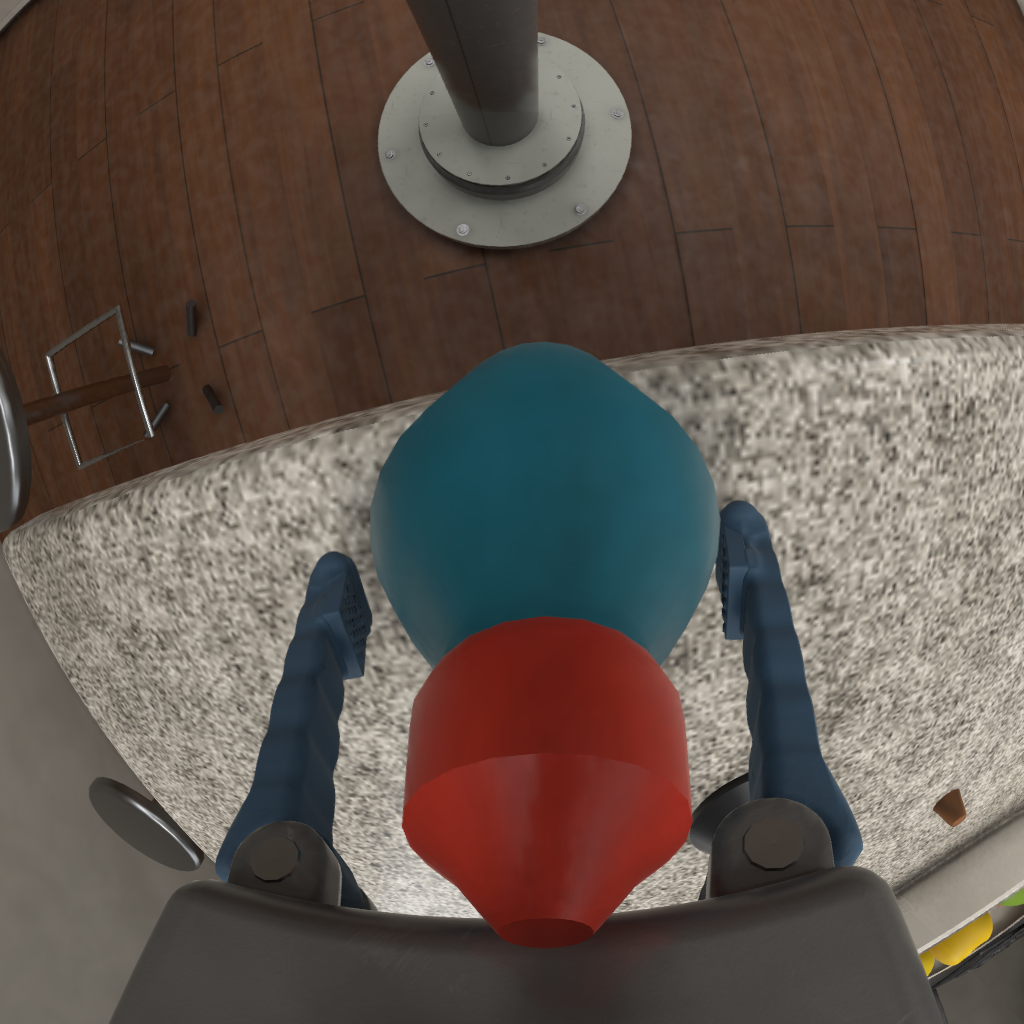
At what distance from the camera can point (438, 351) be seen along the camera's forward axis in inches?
42.76

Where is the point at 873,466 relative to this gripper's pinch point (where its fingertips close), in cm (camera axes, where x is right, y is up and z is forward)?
(14.6, 3.9, 0.3)

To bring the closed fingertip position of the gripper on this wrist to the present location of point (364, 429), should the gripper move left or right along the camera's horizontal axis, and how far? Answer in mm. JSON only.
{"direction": "left", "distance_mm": 66}

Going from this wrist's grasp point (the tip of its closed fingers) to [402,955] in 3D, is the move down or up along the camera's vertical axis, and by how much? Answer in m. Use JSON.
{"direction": "down", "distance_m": 0.030}

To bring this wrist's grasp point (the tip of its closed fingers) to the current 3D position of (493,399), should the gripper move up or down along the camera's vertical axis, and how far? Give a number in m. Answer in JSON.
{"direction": "up", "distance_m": 0.038}

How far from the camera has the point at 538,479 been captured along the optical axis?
0.071m

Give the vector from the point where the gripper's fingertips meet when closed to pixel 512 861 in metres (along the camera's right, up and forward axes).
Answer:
(-0.008, -0.008, -0.142)

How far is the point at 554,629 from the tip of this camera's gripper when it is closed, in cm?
12.7

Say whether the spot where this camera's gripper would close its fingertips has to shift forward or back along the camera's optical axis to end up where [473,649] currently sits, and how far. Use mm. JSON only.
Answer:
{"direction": "back", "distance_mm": 126}

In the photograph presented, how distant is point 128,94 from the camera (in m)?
0.799

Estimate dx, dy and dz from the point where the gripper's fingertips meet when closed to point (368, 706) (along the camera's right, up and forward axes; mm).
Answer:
(-81, -80, 64)

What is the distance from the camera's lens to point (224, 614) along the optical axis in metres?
0.224

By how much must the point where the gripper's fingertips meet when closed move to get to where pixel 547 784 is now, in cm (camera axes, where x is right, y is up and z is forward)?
(-0.6, -0.2, -14.0)

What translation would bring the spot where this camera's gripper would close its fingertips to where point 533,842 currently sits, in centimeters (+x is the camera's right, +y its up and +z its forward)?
(-0.7, -0.7, -14.1)

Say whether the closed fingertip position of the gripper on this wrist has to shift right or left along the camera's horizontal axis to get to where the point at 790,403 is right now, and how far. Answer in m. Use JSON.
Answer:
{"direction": "right", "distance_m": 0.099}

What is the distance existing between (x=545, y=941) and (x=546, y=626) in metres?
0.031

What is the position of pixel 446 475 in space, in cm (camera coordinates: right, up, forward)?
(-1.0, 0.6, 7.8)

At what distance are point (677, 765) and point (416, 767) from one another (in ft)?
0.078

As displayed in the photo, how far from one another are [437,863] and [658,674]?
0.029m

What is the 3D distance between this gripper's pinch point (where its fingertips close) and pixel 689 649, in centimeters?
9.4
